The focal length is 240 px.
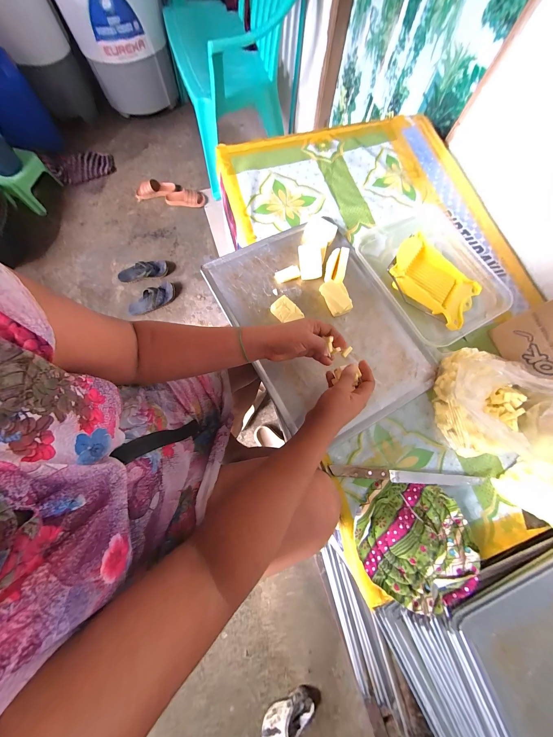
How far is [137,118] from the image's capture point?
5.980 ft

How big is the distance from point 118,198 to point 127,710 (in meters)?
2.197

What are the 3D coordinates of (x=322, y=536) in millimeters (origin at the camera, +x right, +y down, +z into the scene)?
(66, 240, 341)

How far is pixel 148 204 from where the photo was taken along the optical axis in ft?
5.238

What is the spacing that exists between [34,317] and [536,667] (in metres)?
0.735

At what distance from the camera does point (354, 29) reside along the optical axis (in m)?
0.884

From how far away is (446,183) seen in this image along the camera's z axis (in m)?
0.611

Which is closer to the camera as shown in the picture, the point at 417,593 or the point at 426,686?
the point at 417,593

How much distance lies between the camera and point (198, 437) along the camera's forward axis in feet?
1.621

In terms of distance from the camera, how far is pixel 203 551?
0.881 ft

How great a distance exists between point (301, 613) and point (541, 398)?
1.216m

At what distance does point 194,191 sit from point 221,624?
1983 mm

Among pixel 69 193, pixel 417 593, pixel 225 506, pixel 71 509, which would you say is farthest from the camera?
pixel 69 193

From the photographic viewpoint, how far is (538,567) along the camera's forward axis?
37.0 centimetres

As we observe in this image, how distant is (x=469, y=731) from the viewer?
38.0 cm

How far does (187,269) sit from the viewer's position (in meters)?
1.446

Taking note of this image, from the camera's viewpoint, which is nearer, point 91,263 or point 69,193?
point 91,263

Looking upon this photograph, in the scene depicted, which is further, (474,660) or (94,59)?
(94,59)

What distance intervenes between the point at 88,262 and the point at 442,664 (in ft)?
6.696

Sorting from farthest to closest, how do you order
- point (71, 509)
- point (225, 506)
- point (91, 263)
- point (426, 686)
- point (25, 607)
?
1. point (91, 263)
2. point (426, 686)
3. point (225, 506)
4. point (71, 509)
5. point (25, 607)

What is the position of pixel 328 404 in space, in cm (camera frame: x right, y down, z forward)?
(7.5, 5.2, 34.2)

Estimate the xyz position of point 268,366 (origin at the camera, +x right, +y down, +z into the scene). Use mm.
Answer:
(-15, -4, 476)

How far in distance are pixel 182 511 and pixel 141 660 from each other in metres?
0.178
